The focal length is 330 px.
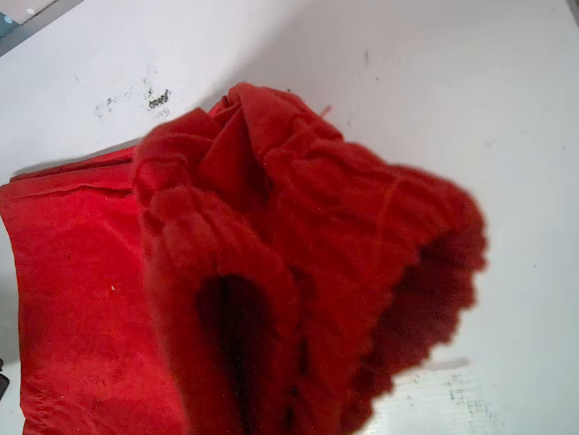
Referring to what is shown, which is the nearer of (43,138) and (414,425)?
(414,425)

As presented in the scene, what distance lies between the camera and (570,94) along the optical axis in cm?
23.8

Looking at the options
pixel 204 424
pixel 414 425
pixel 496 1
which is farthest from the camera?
pixel 414 425

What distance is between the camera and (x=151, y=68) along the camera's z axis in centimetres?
31.3

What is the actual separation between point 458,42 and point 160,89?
26.7cm

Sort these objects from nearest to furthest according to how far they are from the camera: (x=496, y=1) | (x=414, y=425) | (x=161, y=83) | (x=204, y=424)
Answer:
(x=204, y=424) → (x=496, y=1) → (x=414, y=425) → (x=161, y=83)

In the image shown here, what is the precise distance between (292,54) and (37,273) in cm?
35.3

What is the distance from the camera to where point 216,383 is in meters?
0.07

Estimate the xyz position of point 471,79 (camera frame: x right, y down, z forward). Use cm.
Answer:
(13.7, -9.9, 25.0)

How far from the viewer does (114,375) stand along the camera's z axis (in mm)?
323

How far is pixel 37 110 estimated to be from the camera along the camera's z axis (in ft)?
1.15

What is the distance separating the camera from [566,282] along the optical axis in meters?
0.25

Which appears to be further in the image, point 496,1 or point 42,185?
point 42,185

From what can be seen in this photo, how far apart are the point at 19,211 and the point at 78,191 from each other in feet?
0.30

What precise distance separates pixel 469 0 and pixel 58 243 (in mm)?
443

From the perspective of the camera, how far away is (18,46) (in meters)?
0.35

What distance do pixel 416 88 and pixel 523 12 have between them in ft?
0.28

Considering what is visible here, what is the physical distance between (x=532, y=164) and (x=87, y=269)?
40.8 centimetres

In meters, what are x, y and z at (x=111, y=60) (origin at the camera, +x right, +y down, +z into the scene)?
(-0.192, -0.158, 0.324)

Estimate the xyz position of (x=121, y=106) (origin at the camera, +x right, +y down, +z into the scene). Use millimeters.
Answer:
(-179, -110, 324)

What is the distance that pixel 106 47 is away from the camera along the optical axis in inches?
12.79

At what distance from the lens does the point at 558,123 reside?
0.24 meters

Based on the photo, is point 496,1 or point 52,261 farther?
point 52,261
